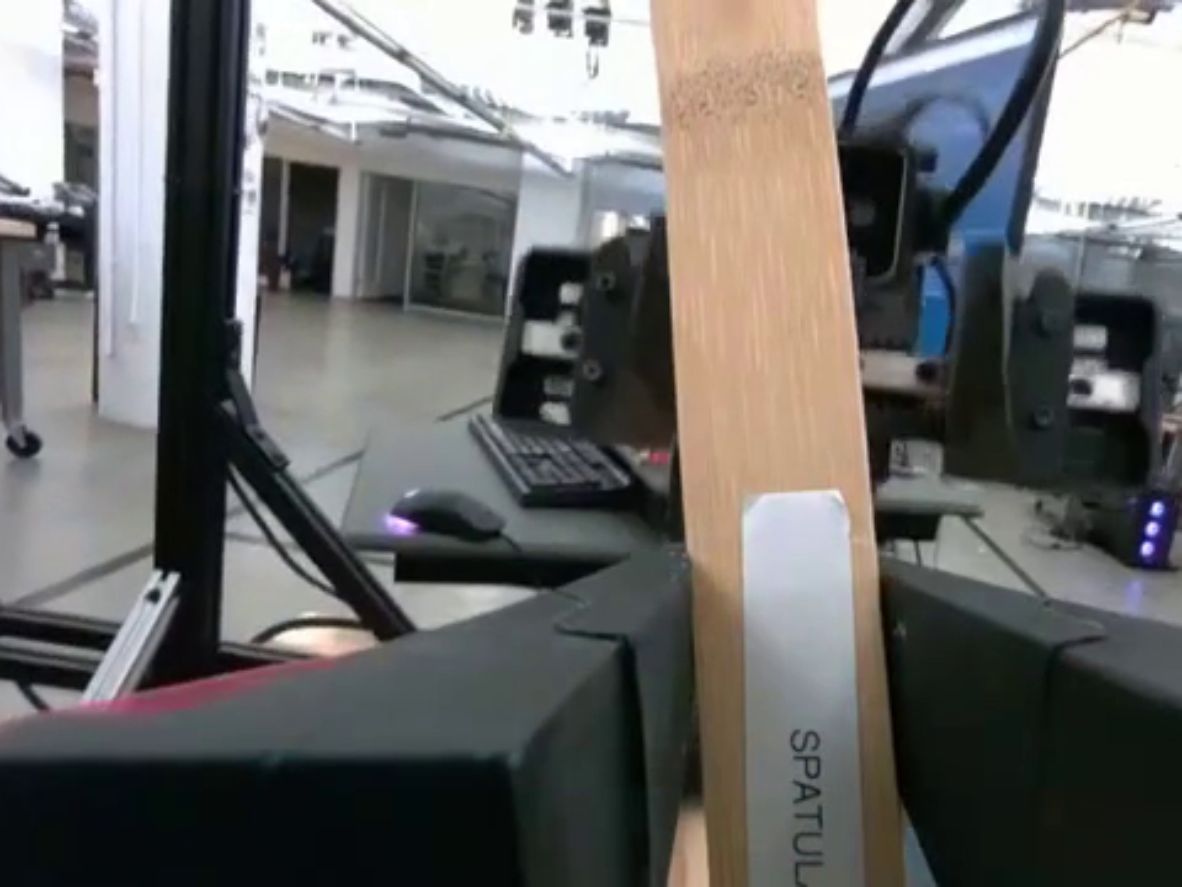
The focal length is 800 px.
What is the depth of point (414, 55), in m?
5.078
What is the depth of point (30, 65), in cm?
430.5
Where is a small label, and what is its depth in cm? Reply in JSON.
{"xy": [799, 627], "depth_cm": 9.2}
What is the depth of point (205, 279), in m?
0.535
